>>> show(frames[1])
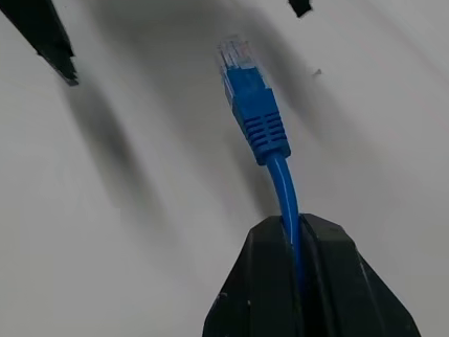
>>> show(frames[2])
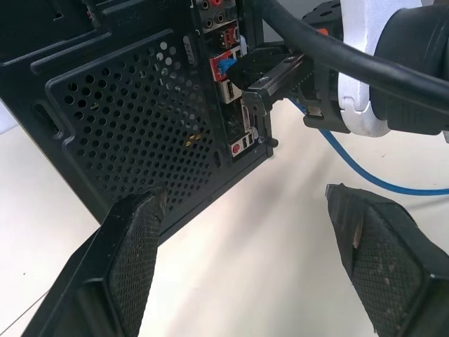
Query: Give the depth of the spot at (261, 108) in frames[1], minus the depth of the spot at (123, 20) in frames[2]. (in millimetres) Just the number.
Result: -40
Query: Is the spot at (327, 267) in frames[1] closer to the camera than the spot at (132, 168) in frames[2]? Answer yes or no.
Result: Yes.
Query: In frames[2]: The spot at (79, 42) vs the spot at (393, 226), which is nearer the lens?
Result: spot at (393, 226)
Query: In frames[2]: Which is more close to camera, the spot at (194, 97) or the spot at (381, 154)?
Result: spot at (194, 97)
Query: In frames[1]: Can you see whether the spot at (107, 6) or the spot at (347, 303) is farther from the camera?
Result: spot at (107, 6)
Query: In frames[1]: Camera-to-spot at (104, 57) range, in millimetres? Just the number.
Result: 190
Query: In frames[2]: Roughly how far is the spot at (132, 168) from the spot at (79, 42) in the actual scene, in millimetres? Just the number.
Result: 89
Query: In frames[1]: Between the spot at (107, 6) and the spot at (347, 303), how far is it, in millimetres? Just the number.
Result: 190
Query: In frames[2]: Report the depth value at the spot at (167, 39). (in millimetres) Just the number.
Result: 177
